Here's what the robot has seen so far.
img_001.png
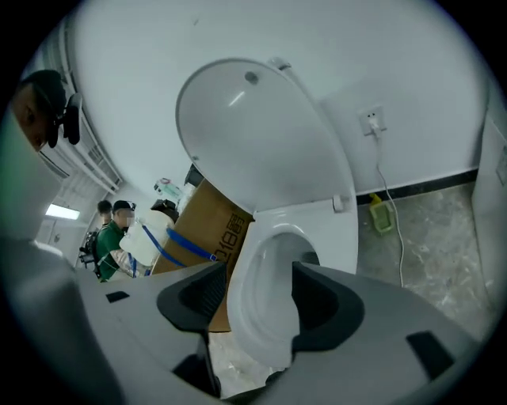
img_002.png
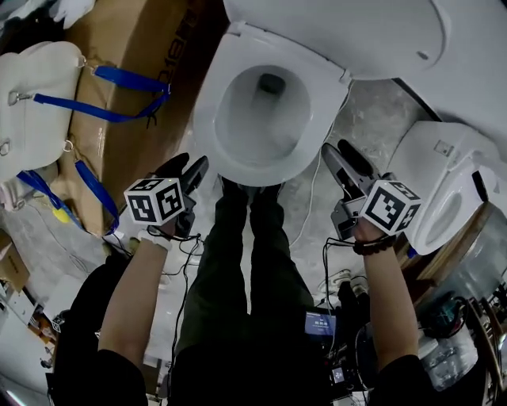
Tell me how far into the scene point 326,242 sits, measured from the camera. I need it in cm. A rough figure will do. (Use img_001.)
24

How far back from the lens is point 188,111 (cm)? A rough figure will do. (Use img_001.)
21

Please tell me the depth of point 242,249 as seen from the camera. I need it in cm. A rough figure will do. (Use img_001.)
43

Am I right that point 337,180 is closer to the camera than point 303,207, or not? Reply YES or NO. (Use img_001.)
YES

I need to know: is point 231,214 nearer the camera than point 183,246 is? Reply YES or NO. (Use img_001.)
NO

